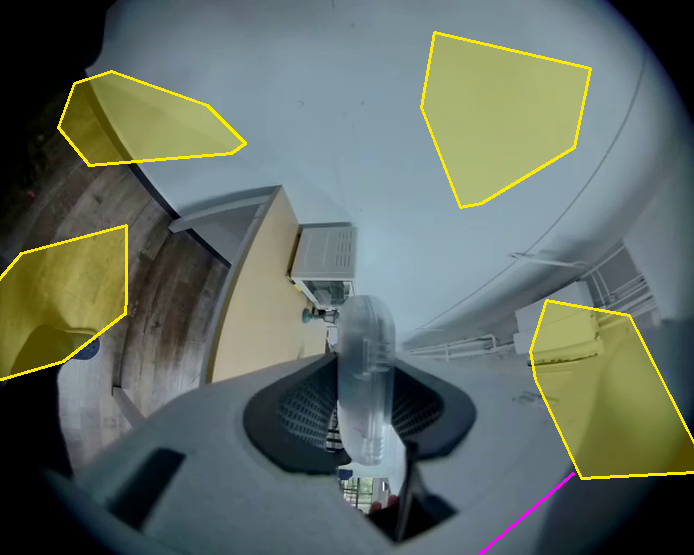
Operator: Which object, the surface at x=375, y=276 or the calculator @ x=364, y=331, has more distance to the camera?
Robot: the surface at x=375, y=276
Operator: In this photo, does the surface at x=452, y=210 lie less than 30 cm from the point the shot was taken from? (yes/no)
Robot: no
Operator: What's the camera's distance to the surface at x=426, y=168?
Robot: 46.1 cm
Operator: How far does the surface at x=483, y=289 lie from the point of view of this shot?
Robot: 119.1 cm
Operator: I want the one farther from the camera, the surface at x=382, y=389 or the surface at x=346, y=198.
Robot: the surface at x=346, y=198
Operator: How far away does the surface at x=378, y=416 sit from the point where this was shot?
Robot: 8.8 cm
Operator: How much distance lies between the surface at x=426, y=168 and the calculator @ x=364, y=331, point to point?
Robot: 59.3 cm
